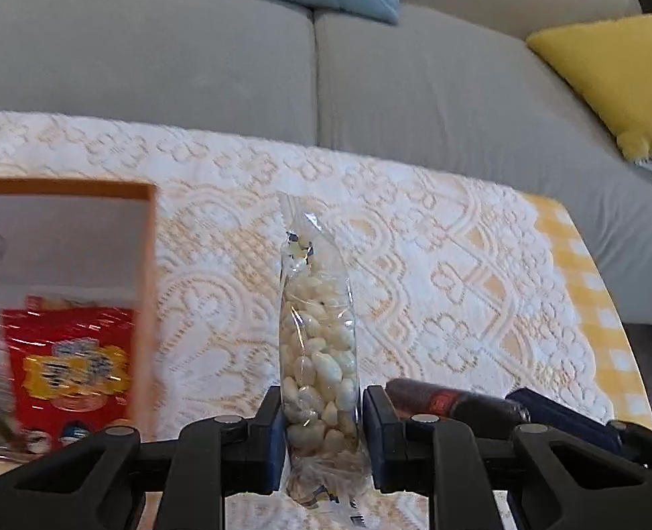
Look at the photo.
Query: Find the depth of the spot at pixel (253, 133). Answer in millimetres. Tell me briefly.
Result: Approximately 585 millimeters.
Query: How far do you reckon the spot at pixel (455, 514) is from the spot at pixel (168, 285) (millimetres)? Tell me briefly.
Result: Estimated: 361 millimeters.
Query: At what distance from the camera does the spot at pixel (159, 417) appear (millimetres)? Answer in a sentence.
Result: That's 323 millimeters.
Query: Give the depth of the spot at pixel (353, 131) relative to the camera. Answer in millimetres. Answer in a sentence.
Result: It's about 643 millimeters away.
Query: The spot at pixel (168, 285) is how far from the camera (millimetres)? Tell me briefly.
Result: Roughly 396 millimeters.
Query: Compare the spot at pixel (158, 11) with the spot at pixel (455, 514): which one is closer to the camera? Answer in a sentence.
Result: That would be the spot at pixel (455, 514).
Query: What's the length of the vector from the spot at pixel (253, 133) to the spot at pixel (257, 56) (millimetres)? Tell me briefly.
Result: Looks like 181 millimeters.
Query: Guess how far the spot at pixel (257, 56) is from the lens. Answer in millimetres. Answer in a sentence.
Result: The spot at pixel (257, 56) sits about 687 millimeters away.
